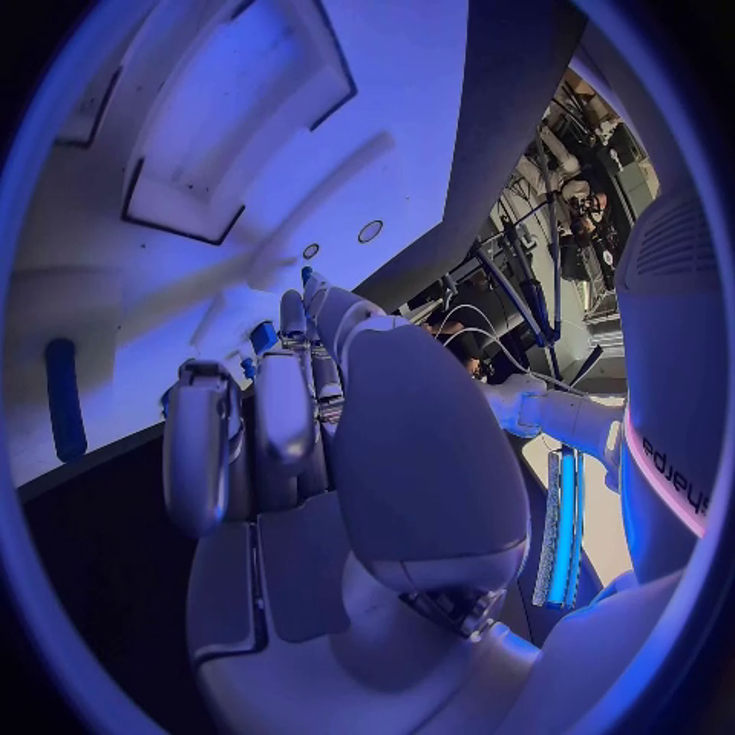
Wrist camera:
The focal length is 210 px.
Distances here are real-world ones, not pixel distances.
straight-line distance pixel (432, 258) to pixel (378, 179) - 11.1in
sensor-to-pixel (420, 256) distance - 12.1in
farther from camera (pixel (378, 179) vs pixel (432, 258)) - Pixel (432, 258)
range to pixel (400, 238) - 7.8in
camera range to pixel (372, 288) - 12.3in
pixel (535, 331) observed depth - 20.7in
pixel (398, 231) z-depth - 7.2in
